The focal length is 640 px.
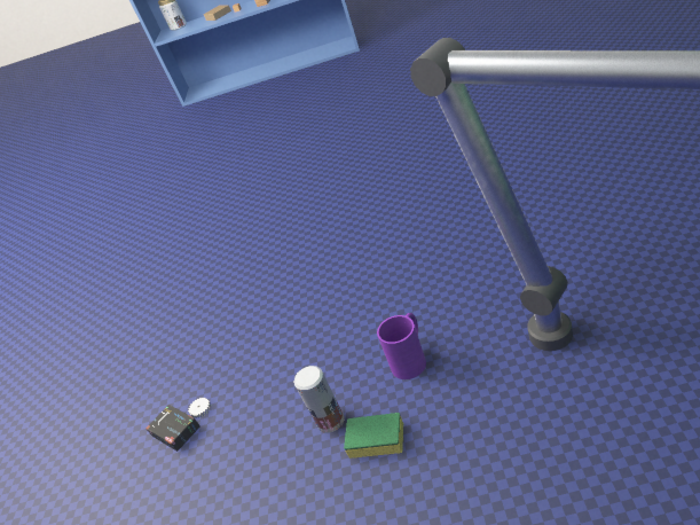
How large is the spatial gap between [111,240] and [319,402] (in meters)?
1.15

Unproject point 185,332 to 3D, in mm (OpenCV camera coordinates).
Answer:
(-391, 167, 1541)

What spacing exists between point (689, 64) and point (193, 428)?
3.466 ft

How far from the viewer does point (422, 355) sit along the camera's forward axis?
1.22 meters

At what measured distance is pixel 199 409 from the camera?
51.83 inches

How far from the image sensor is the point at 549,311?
1.10m

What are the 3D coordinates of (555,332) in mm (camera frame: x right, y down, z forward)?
(376, 129, 1153)

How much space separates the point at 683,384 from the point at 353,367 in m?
0.60

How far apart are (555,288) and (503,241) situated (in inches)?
14.31

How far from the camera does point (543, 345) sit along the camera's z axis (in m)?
1.16

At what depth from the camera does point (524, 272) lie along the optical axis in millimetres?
1089

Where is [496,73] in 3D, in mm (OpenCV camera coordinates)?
(205, -264, 883)

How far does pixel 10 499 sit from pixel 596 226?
133.4 centimetres

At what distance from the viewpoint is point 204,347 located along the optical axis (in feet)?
4.85

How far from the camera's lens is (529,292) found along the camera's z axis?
1099mm

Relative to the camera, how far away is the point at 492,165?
39.08 inches

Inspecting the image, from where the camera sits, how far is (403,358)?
1185 millimetres
